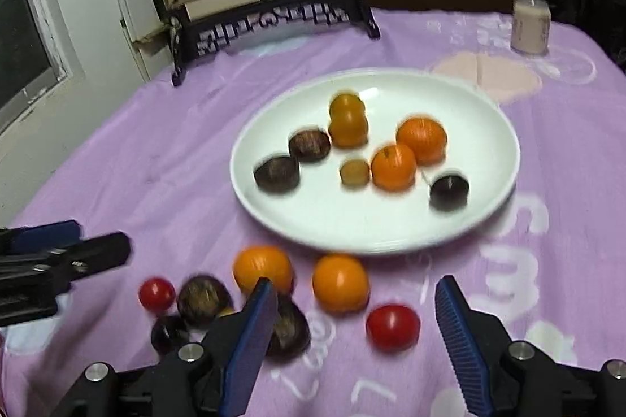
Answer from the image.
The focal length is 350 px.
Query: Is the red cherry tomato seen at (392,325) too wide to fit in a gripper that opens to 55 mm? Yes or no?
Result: no
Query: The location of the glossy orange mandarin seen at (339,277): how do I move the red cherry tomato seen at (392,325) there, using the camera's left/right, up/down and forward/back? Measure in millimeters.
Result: left by 31, up by 23, forward by 23
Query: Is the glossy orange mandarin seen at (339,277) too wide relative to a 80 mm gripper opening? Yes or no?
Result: no
